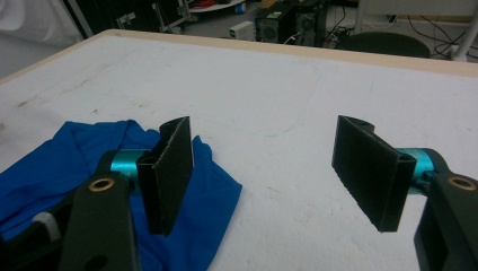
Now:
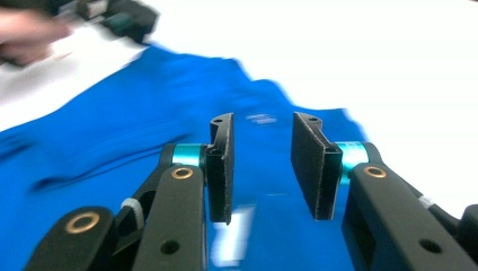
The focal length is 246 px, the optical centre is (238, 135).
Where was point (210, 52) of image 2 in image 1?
[117, 118]
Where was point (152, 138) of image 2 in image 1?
[65, 188]
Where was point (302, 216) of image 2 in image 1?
hidden
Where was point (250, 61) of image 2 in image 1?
[146, 118]
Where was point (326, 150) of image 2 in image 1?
on the gripper
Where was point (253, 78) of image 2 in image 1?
[145, 130]
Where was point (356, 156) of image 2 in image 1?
on the gripper
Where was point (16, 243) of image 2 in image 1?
out of view
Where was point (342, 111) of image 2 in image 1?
[198, 139]
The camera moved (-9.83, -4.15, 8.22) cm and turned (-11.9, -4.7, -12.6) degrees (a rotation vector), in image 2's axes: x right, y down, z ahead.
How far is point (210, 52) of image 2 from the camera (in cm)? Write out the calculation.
Match in image 1: (117, 118)
Lens distortion: small
With the camera's turn undone = (117, 118) rotated by (11.9, 4.7, 12.6) degrees = (148, 43)
Shift in x = 148 - 210 = -62 px
Pixels from centre = 148 - 238 = -90 px
Depth = (focal length × move right - pixels from centre × move ahead) / shift = (246 × (-9.83) - (-90) × 8.22) / (-62) = (-2418.18 - (-739.8)) / (-62) = -1678.38 / (-62) = 27.1 cm
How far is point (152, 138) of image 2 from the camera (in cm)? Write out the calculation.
Match in image 1: (65, 188)
Lens distortion: small
With the camera's turn undone = (65, 188) rotated by (11.9, 4.7, 12.6) degrees = (93, 101)
Shift in x = 93 - 152 = -59 px
Pixels from centre = 93 - 238 = -145 px
Depth = (focal length × move right - pixels from centre × move ahead) / shift = (246 × (-9.83) - (-145) × 8.22) / (-59) = (-2418.18 - (-1191.9)) / (-59) = -1226.28 / (-59) = 20.8 cm
